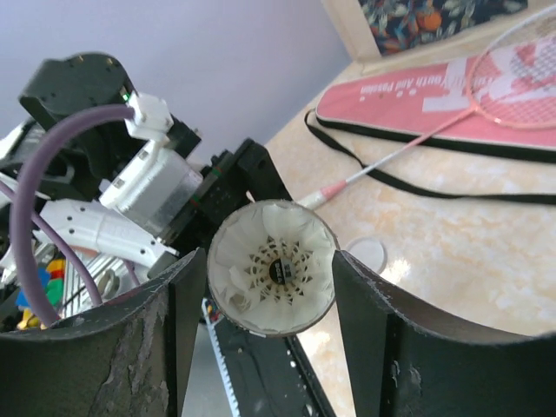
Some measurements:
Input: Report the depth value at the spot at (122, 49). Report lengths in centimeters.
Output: 60.3 centimeters
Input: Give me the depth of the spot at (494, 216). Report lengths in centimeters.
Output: 43.1 centimeters
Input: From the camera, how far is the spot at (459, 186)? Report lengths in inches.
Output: 18.8 inches
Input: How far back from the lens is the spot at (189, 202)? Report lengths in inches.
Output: 9.1 inches
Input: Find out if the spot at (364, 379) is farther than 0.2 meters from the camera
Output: no
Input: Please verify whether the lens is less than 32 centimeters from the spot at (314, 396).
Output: no
